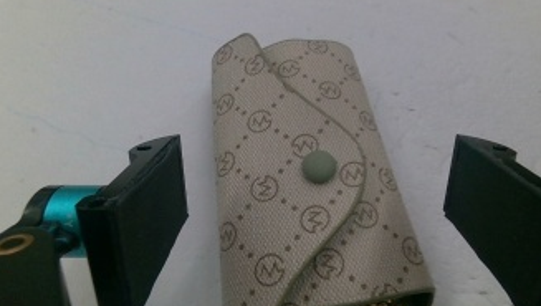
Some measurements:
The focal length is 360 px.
real distance the spot at (156, 151) to the key pouch at (310, 196):
1.8 in
sensor-to-key pouch at (310, 196) distance:
4.2 in
estimated 3D distance, the spot at (296, 293) to the spot at (67, 124):
4.9 in
estimated 3D distance, the spot at (53, 237) to the spot at (374, 144):
3.9 in
camera-to-spot at (296, 293) distance:
3.9 in
shallower of the spot at (37, 119) and the spot at (53, 237):
The spot at (53, 237)
depth to the spot at (67, 124):
6.2 in
the spot at (349, 296) distance to camera:
3.8 in
